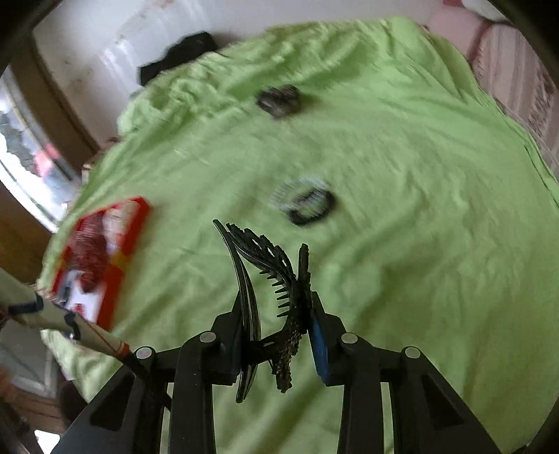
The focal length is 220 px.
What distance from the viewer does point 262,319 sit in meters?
0.183

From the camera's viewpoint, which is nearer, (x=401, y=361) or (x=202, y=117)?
(x=401, y=361)

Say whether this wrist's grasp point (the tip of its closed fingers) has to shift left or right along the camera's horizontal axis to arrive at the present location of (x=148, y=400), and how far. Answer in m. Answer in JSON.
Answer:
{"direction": "left", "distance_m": 0.042}

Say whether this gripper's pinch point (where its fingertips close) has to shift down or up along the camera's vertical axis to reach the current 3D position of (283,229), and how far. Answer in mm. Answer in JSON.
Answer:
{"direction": "up", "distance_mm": 49}

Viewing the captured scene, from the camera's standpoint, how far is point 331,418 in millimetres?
116

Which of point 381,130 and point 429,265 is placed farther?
point 381,130

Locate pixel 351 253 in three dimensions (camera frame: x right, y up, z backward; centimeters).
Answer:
(7.2, -1.2, -19.5)

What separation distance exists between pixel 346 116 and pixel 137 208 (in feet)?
1.331

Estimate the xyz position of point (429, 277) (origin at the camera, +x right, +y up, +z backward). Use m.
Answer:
(0.141, -0.034, -0.157)

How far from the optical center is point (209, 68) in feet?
1.414

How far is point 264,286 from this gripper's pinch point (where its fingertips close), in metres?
0.076

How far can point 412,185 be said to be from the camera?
21.4 centimetres

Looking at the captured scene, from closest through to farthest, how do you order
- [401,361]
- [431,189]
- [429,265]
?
[401,361] < [429,265] < [431,189]

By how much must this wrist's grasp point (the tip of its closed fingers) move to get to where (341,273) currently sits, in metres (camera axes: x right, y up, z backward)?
(0.058, 0.007, -0.057)

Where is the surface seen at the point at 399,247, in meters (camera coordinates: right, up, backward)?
(0.119, -0.007, -0.182)

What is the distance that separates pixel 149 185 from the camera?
1.283 feet

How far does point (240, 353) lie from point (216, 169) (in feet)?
1.056

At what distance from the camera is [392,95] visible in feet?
1.003

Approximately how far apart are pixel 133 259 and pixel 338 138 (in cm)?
37.2

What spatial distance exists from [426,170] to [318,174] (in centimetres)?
14.9

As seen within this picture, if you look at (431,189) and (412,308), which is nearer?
(412,308)

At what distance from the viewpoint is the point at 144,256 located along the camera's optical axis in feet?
0.904

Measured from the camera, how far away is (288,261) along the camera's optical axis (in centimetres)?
12.6

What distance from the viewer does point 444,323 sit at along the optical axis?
5.14 inches

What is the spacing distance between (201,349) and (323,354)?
45 mm

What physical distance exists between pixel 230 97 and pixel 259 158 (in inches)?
11.56

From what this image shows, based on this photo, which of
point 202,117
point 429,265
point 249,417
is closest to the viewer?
point 249,417
